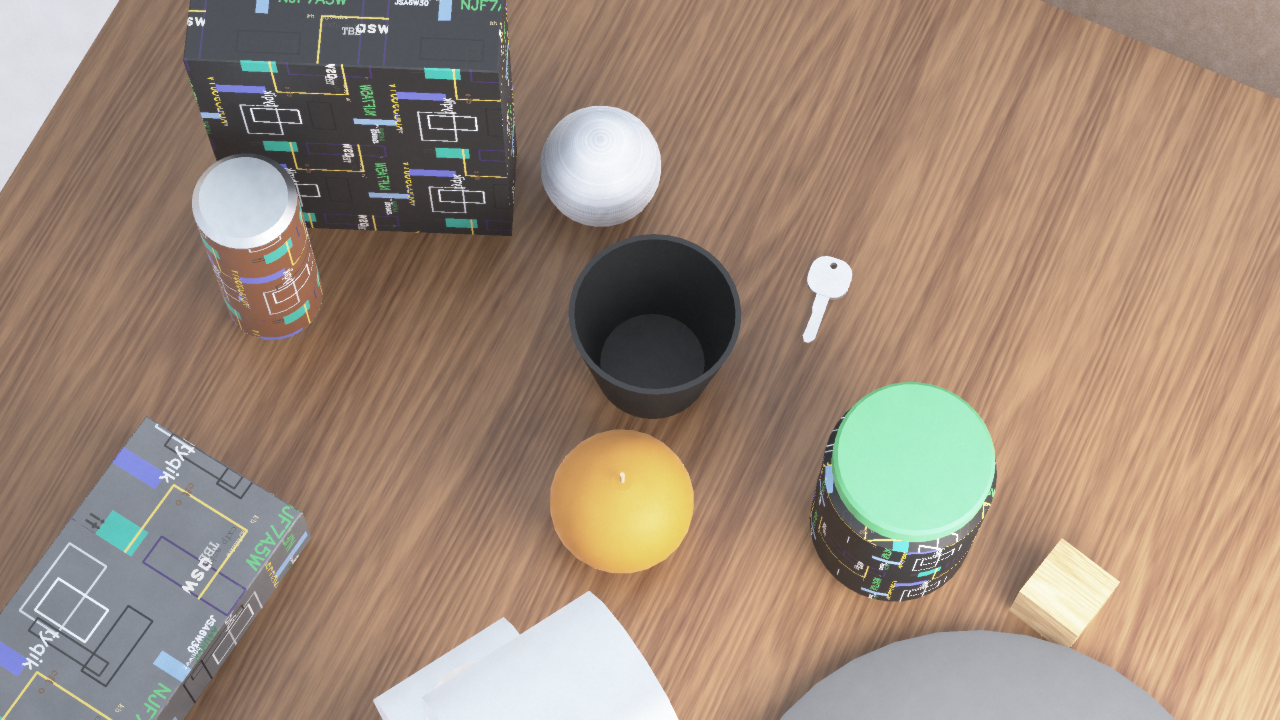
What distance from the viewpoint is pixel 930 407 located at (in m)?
1.26

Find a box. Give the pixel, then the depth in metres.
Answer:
(366,106), 1.273 metres

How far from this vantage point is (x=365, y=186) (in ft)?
4.47

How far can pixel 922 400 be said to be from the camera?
1.26m

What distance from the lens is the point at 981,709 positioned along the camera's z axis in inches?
51.86

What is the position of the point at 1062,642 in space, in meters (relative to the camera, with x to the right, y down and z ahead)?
(0.221, 0.148, 1.327)

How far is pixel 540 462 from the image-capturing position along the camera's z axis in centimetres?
137.2

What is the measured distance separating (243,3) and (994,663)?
51.1cm

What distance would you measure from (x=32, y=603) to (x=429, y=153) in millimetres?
308

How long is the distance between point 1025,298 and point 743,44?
221 mm

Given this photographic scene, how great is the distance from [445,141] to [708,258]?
0.15m

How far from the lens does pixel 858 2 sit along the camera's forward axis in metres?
1.48

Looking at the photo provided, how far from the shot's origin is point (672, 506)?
1.30 meters

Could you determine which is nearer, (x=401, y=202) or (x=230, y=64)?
(x=230, y=64)

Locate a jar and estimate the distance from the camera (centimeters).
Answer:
(902, 491), 124.6 centimeters

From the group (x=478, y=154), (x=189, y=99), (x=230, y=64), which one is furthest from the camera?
(x=189, y=99)

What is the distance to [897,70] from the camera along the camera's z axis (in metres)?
1.46

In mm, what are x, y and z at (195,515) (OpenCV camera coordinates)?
(-230, 80, 1310)

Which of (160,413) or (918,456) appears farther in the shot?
(160,413)
